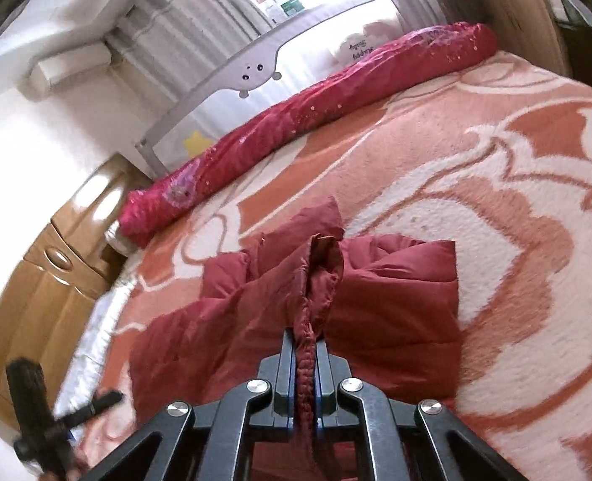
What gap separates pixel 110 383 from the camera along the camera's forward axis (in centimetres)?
50.1

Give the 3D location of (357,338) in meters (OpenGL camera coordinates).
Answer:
(0.046, -0.073, -0.179)

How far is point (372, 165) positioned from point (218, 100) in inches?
47.67

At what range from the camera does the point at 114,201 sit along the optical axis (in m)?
1.297

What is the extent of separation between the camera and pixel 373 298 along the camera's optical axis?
18.0 cm

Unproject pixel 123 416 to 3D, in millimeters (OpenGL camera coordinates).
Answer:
(-382, -367, -369)

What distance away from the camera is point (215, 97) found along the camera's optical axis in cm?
125.3

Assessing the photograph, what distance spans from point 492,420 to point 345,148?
54.4 cm

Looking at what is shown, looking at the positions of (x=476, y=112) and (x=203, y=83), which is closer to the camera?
(x=476, y=112)

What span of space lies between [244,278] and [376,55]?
0.863m

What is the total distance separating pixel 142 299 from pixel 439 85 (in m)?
1.063

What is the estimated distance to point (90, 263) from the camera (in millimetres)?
1021

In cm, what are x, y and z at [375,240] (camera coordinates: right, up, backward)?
(8.6, 0.1, -27.5)

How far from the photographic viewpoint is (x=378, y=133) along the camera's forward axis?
506 mm

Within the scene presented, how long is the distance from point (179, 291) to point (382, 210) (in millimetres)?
482

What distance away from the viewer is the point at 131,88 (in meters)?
1.707

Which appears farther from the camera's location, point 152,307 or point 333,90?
point 333,90

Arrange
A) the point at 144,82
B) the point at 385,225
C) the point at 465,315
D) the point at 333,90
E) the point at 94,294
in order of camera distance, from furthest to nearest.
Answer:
the point at 144,82
the point at 94,294
the point at 333,90
the point at 385,225
the point at 465,315

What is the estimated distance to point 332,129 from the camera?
68.2 centimetres

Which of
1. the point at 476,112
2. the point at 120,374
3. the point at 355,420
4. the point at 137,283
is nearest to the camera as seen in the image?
the point at 355,420

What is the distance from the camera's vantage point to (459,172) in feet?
0.987

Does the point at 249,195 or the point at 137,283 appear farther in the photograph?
the point at 137,283

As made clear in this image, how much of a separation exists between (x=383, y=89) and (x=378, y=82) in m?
0.027
